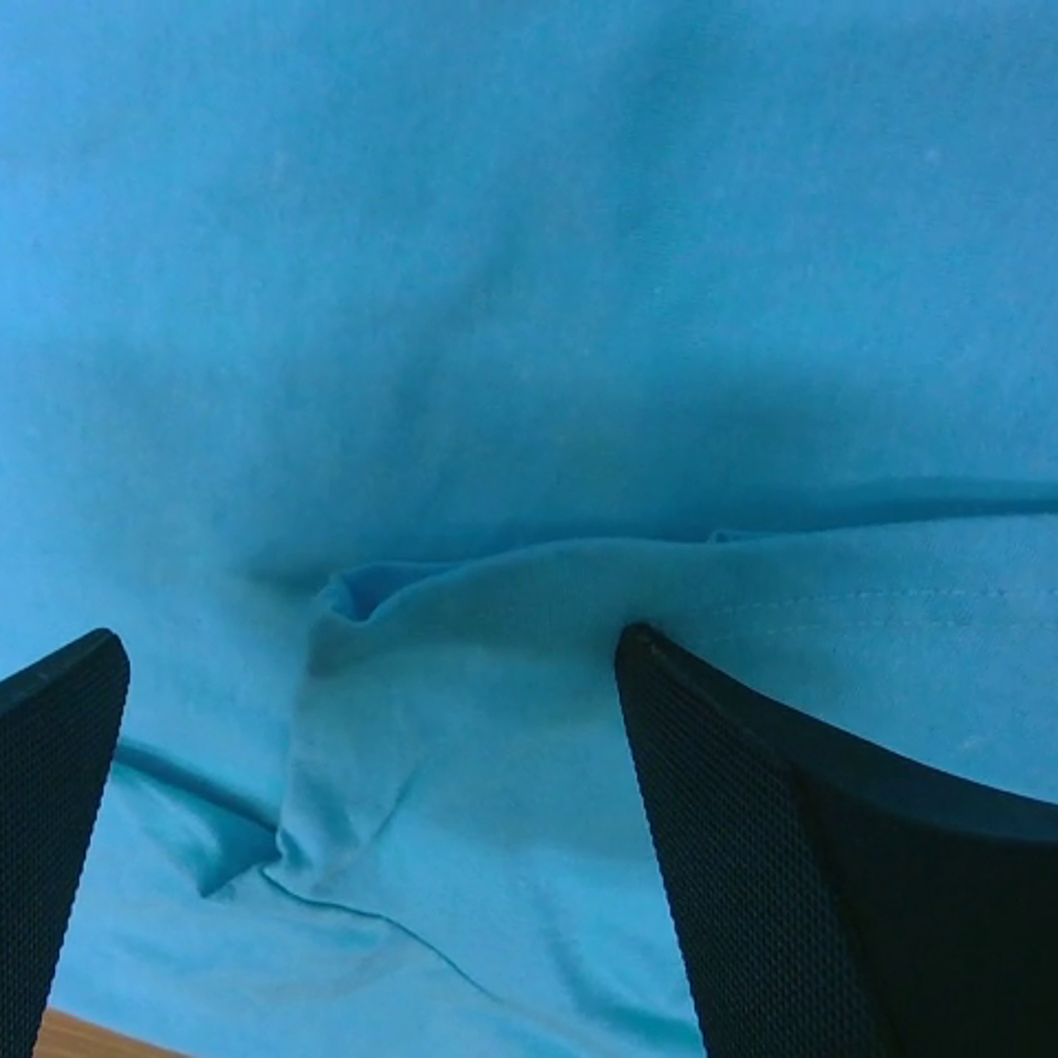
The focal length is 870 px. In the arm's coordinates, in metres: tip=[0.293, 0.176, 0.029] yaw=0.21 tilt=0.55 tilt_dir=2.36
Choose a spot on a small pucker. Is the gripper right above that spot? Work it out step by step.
Small pucker: at (351, 596)
Spot straight below the gripper: (388, 614)
Error right in the picture ≈ -0.007 m
Error up in the picture ≈ 0.002 m
Picture right, in the arm's axes = (cos(yaw), sin(yaw)) = (cos(0.21), sin(0.21)) = (0.978, 0.208)
Picture up, in the arm's axes = (-sin(yaw), cos(yaw)) = (-0.208, 0.978)
Move = error right × picture right + error up × picture up = -0.007 × (0.978, 0.208) + 0.002 × (-0.208, 0.978) = (-0.007, 0.000) m
Goal = tip + move = (0.293, 0.176) + (-0.007, 0.000) = (0.286, 0.176) m
Distance to move = √((-0.007)² + 0.000²) = 0.007 m
Lined up (within 0.02 m)? 0.007 < 0.02, so yes
